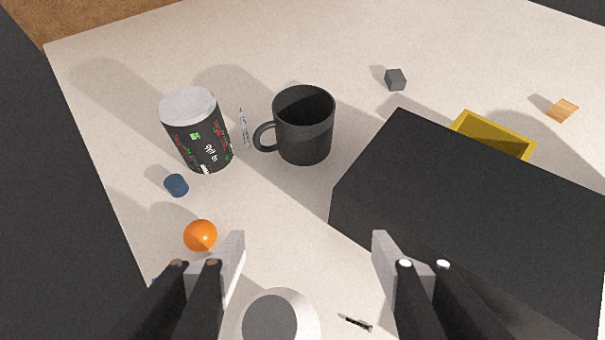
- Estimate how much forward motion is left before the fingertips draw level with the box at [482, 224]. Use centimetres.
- I'd say 11.0 centimetres.
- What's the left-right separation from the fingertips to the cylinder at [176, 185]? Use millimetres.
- Just about 181 millimetres left.
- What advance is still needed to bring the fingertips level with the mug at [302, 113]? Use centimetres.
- Around 32.0 centimetres forward.
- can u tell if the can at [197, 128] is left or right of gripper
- The can at [197, 128]? left.
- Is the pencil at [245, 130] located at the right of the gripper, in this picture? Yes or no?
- no
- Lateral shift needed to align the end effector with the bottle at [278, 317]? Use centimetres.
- Estimate: 1.6 centimetres left.
